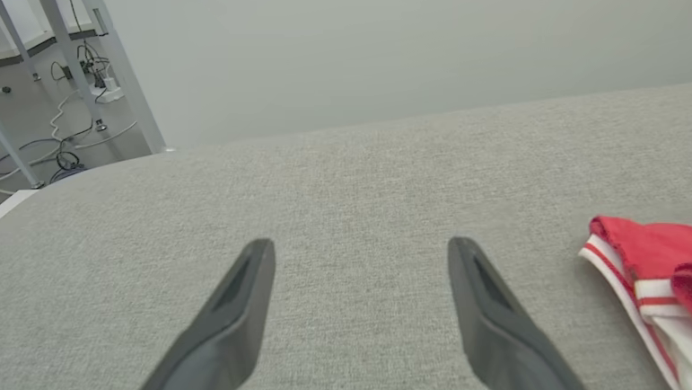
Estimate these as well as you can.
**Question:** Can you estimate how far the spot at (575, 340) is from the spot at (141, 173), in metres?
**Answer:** 0.364

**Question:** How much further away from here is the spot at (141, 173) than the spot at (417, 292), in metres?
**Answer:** 0.180

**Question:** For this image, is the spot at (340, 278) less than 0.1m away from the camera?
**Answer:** Nope

